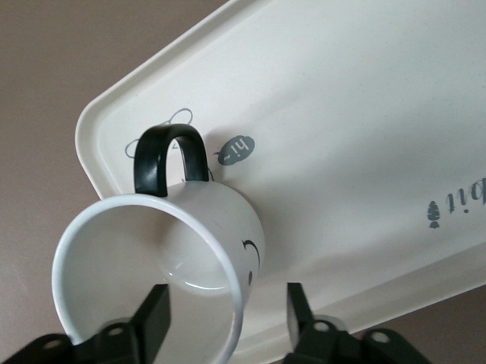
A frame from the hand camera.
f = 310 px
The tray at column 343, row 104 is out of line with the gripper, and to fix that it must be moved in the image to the left.
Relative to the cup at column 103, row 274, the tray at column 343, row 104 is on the right in the image.
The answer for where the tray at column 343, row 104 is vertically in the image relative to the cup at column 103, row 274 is up.
